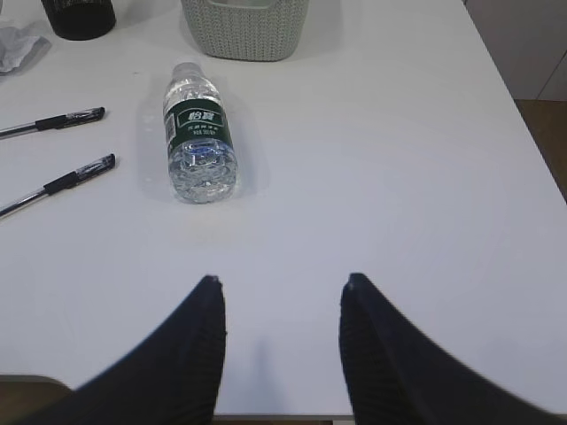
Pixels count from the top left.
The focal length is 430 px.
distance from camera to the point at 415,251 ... 14.9 inches
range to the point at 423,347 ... 3.2 inches
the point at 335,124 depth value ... 18.7 inches
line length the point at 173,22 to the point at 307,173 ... 12.2 inches
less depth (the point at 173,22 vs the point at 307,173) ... the point at 307,173
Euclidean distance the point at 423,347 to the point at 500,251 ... 13.5 inches
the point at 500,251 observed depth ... 15.0 inches
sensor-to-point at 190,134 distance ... 14.8 inches
